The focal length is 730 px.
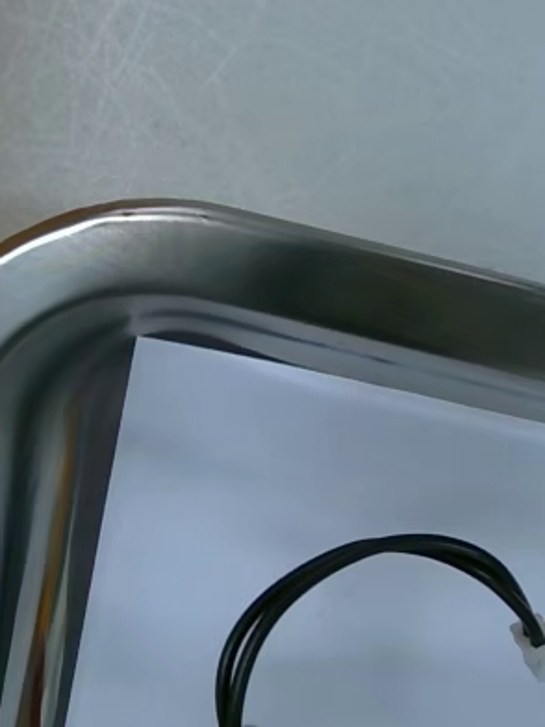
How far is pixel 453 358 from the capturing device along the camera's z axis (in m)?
0.10

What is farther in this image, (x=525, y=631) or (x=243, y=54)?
(x=525, y=631)

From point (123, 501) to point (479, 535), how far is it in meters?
0.07

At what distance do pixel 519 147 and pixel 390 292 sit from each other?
0.148 feet

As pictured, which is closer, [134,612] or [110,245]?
[110,245]

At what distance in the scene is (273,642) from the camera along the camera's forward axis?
0.443ft

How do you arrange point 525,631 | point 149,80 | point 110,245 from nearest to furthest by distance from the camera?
point 110,245, point 149,80, point 525,631

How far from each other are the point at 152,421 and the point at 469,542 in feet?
0.20

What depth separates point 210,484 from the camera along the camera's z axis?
127mm

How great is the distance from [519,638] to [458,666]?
1.3 cm

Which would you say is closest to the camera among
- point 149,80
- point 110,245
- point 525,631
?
point 110,245

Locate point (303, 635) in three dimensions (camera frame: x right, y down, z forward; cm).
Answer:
(0.6, 5.2, 13.5)

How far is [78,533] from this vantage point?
0.13 metres

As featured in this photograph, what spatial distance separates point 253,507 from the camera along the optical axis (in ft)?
0.42

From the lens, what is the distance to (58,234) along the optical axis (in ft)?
0.30

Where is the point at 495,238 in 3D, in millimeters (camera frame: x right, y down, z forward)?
(37, -20, 124)

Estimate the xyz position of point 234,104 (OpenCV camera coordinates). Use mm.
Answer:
(-6, -40, 117)

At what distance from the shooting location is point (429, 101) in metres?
0.12

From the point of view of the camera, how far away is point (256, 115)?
4.63 inches

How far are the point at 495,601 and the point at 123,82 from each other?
0.368 ft

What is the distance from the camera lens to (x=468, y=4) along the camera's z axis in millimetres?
116

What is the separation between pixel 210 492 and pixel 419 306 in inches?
2.12

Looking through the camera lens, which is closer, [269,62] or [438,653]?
[269,62]
